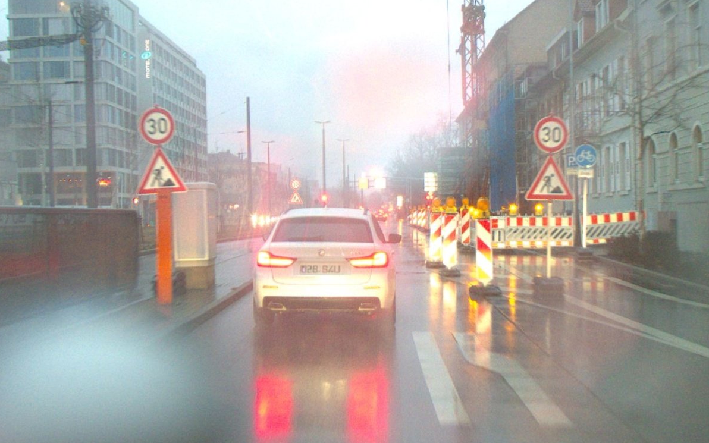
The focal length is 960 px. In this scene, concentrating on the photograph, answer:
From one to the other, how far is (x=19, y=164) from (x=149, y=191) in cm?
202

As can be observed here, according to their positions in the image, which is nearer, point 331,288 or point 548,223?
point 331,288

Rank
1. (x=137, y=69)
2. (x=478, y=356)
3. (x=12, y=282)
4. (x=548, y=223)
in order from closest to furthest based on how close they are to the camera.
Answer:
(x=12, y=282) < (x=137, y=69) < (x=478, y=356) < (x=548, y=223)

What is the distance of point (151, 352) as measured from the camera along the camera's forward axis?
31.2 ft

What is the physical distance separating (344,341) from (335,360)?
0.87 ft

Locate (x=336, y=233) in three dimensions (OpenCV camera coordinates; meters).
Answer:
(-0.21, 0.14, 11.22)

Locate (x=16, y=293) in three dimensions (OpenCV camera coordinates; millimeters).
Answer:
(-2707, 549, 7797)

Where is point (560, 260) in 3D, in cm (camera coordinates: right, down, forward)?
(640, 114, 2964)

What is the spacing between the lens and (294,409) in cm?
1103

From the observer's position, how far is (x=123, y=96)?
15.6 metres

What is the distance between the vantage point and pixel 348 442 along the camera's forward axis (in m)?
10.8

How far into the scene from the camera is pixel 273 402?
11.1 meters

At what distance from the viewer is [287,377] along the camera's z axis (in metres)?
11.0

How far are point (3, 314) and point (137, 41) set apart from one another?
8867 mm

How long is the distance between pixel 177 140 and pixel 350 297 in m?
5.93

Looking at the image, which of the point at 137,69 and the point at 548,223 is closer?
the point at 137,69

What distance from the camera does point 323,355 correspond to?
36.3 feet

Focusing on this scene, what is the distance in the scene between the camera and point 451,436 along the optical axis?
1666 centimetres

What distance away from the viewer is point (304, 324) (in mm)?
11078

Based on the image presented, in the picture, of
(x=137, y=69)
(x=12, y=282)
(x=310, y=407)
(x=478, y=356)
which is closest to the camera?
(x=12, y=282)

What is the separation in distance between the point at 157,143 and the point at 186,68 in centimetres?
126

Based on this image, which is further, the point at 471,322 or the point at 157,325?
the point at 471,322

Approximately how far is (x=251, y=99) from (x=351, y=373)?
6364mm
